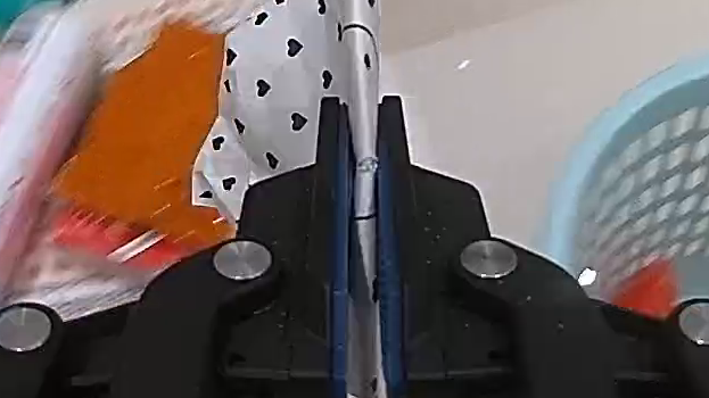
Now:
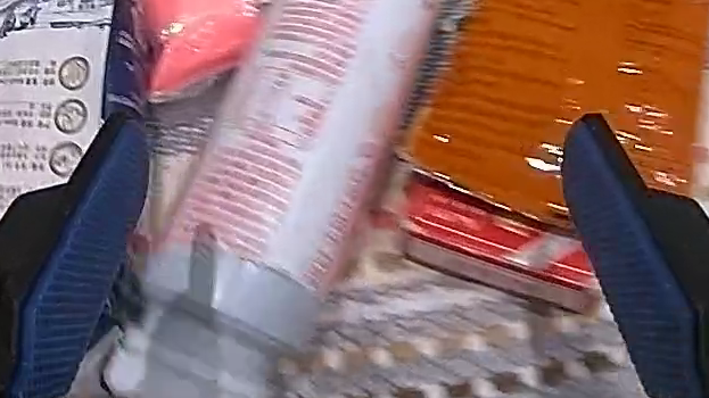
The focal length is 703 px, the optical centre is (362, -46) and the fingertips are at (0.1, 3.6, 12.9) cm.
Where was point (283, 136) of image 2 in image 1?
out of view
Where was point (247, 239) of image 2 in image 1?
out of view
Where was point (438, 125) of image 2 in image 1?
[78, 166]
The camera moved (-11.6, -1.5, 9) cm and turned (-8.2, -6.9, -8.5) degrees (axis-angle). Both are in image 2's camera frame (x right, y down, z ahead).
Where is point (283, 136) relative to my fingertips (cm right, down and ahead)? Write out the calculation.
Match in image 1: out of view, so can't triangulate
Depth by eye ≈ 17.0 cm
Right of the camera = (x − centre x) × depth / focal length = (283 − 362) × 17.0 / 703 = -1.9 cm
Down from the camera = (y − centre y) × depth / focal length = (136 − (-46)) × 17.0 / 703 = 4.4 cm
Offset = (right, down, depth) − fingertips = (-1.9, 4.4, 17.0) − (0.1, 3.6, 12.9) = (-2.0, 0.8, 4.1) cm
If I closed now, would that point be between the fingertips? no
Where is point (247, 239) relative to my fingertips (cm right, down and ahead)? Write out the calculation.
Match in image 1: out of view, so can't triangulate
Depth by eye ≈ 15.4 cm
Right of the camera ≈ -2.7 cm
Down from the camera ≈ 6.7 cm
Offset = (right, down, depth) − fingertips = (-2.7, 6.7, 15.4) − (0.1, 3.6, 12.9) = (-2.8, 3.1, 2.5) cm
If I closed now, would that point be between the fingertips? no
